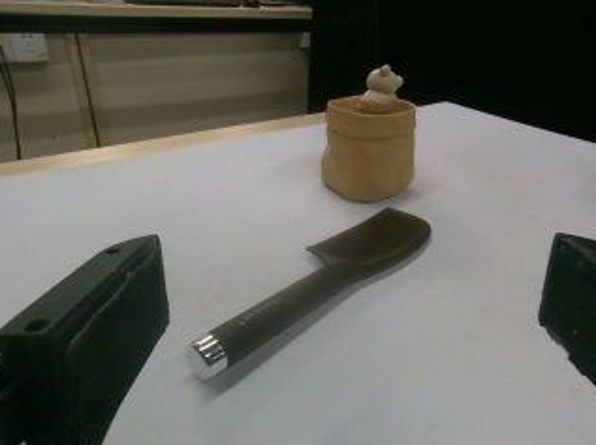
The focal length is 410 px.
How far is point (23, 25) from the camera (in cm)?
109.2
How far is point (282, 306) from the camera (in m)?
0.21
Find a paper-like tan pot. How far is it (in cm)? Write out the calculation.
Location: (369, 153)
Edge pixels: (328, 147), (413, 150)
Size in the image = √((413 − 328)² + (150 − 147)²) = 85 px
Actual size ≈ 7.3 cm
Depth = focal length × actual size ÷ size in the image = 410 × 7.3 ÷ 85 = 35.2 cm
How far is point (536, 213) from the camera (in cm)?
36.3
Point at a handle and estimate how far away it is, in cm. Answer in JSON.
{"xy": [232, 342], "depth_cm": 18.4}
